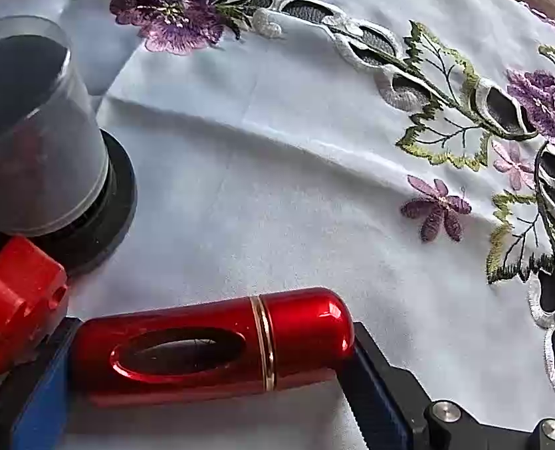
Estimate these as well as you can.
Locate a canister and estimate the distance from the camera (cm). 12,125, 7 centimetres
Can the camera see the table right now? Yes.
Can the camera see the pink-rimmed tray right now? No.
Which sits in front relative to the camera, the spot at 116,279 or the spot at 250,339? spot at 250,339
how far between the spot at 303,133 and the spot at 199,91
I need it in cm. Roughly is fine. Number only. 4
